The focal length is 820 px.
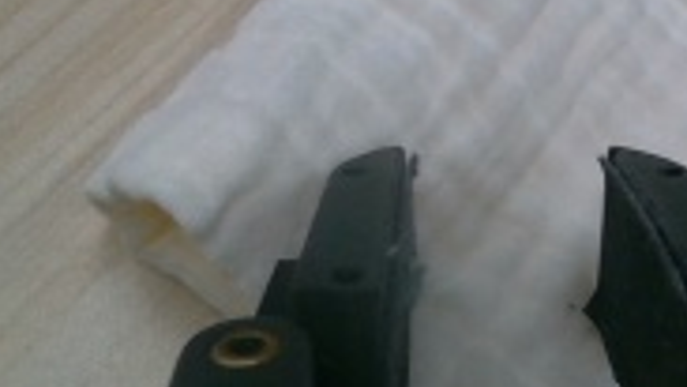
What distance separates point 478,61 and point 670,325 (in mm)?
50

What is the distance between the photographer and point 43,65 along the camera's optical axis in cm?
12.3

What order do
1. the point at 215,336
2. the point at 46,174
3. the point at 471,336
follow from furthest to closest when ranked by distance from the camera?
the point at 46,174 > the point at 471,336 > the point at 215,336

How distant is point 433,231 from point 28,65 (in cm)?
6.6

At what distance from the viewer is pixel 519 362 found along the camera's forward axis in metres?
0.093

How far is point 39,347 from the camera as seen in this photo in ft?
0.350

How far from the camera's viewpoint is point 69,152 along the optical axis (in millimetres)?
118

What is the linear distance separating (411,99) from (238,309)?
0.110 ft

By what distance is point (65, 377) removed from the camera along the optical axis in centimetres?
10.6

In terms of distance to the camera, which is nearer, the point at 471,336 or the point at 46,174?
the point at 471,336

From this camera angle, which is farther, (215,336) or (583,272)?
(583,272)

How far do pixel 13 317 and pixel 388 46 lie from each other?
0.059 m

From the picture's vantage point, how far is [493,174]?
0.103m

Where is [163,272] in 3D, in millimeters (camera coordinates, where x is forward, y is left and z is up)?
(108, 23, -10)

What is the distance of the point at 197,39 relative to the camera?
0.129 m

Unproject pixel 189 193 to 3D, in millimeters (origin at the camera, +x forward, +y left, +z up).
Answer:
(92, 17, 0)

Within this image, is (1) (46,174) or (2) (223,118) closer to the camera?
(2) (223,118)

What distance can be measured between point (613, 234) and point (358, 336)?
35 millimetres

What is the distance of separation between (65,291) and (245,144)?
0.034 m

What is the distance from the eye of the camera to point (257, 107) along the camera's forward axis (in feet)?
0.318

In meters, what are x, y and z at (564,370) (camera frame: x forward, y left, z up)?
(0.093, -0.026, -0.020)

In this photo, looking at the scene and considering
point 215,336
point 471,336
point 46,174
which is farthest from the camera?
point 46,174

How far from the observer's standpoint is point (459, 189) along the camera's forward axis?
0.100m
